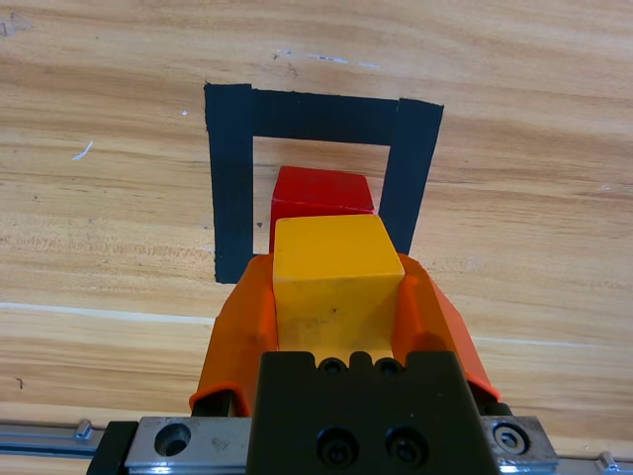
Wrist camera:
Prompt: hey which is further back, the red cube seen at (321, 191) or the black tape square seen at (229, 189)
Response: the black tape square

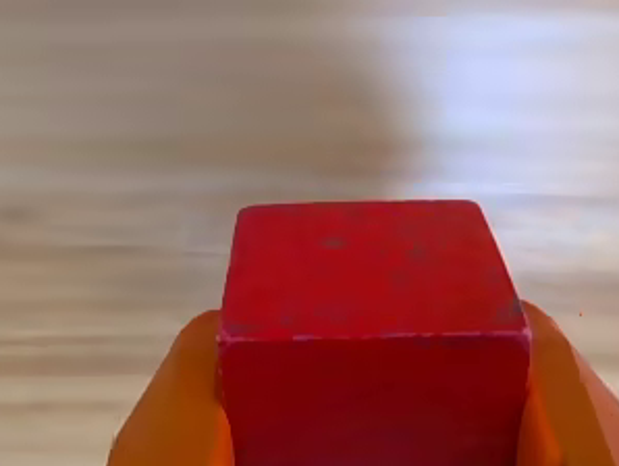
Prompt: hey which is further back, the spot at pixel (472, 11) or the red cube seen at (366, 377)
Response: the spot at pixel (472, 11)

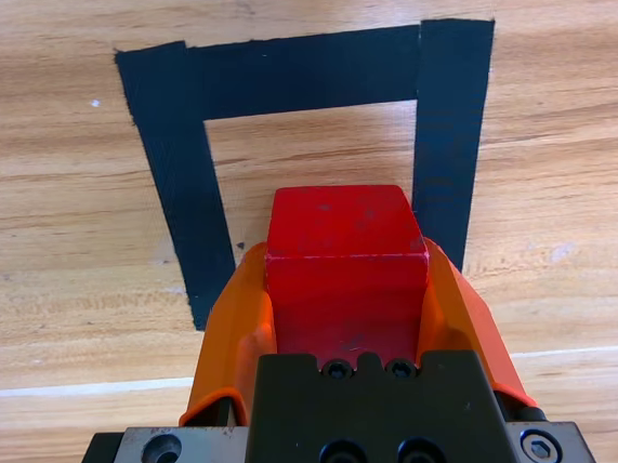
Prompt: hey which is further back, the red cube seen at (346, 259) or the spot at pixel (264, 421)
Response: the red cube seen at (346, 259)

